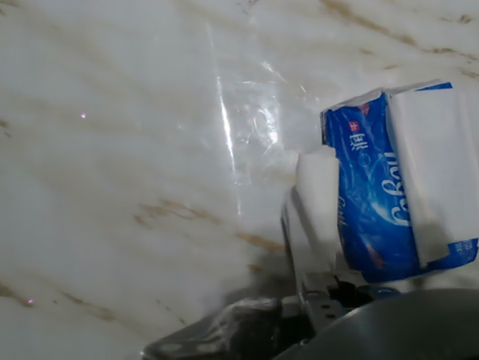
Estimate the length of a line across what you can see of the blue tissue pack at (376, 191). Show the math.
Real size ~ 14.4 cm
Opposite edges: (327, 109), (424, 272)
Size in pixels = sqrt((424 - 327)**2 + (272 - 109)**2) = 190 px
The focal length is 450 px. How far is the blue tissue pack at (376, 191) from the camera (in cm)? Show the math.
Distance from the camera = focal length * real size / size in pixels = 450 * 14.4 / 190 = 34.1 cm
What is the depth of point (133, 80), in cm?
39.0
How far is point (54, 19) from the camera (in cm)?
39.1
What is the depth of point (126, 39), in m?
0.390
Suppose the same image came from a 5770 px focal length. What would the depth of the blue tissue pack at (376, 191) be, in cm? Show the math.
Distance from the camera = focal length * real size / size in pixels = 5770 * 14.4 / 190 = 437.3 cm
